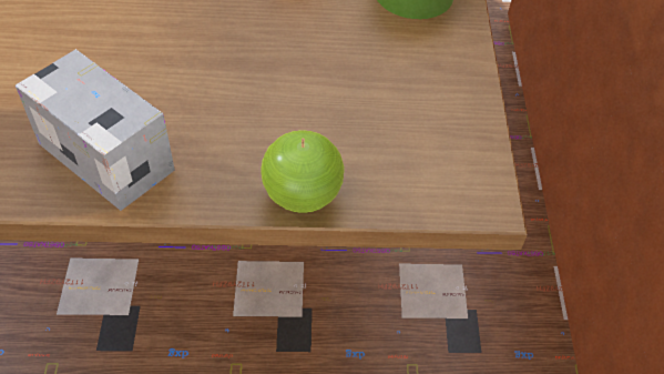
In this image, the depth of the box @ (98, 128) is roughly 673 mm.
Measured from the camera, the spot at pixel (110, 278) is 1472 mm away.
The distance between the camera and the spot at pixel (302, 185) comes out to 675 mm.
